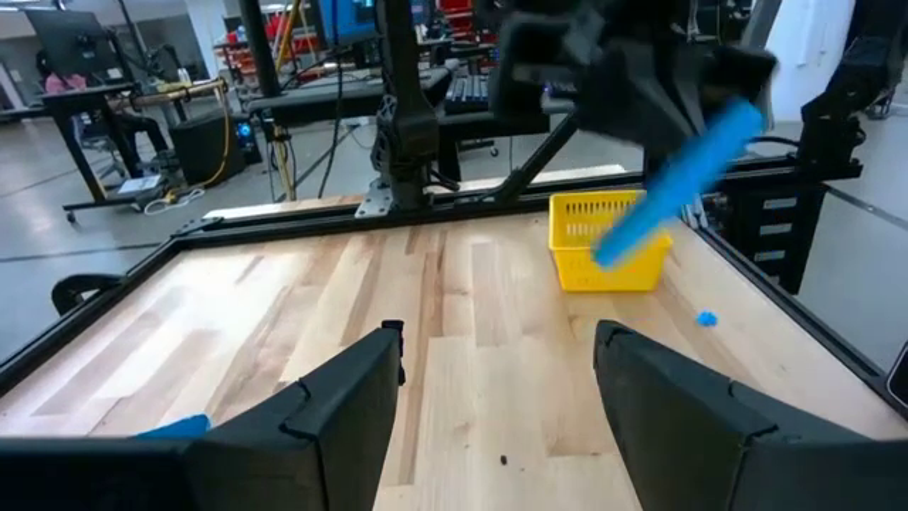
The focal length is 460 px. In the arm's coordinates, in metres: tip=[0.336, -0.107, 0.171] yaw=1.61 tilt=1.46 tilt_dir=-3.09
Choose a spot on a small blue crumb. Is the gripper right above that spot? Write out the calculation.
Small blue crumb: at (707, 320)
Spot straight below the gripper: below the picture
Offset right in the picture ≈ 0.191 m
Offset up in the picture ≈ 0.249 m
Picture right, in the arm's axes = (cos(yaw), sin(yaw)) = (cos(1.61), sin(1.61)) = (-0.039, 0.999)
Picture up, in the arm's axes = (-sin(yaw), cos(yaw)) = (-0.999, -0.039)
Move = offset right × picture right + offset up × picture up = 0.191 × (-0.039, 0.999) + 0.249 × (-0.999, -0.039) = (-0.256, 0.181) m
New position = tip + move = (0.336, -0.107) + (-0.256, 0.181) = (0.080, 0.074) m
Distance to move = √((-0.256)² + 0.181²) = 0.314 m
Lined up (within 0.02 m)? 0.314 ≥ 0.02, so no
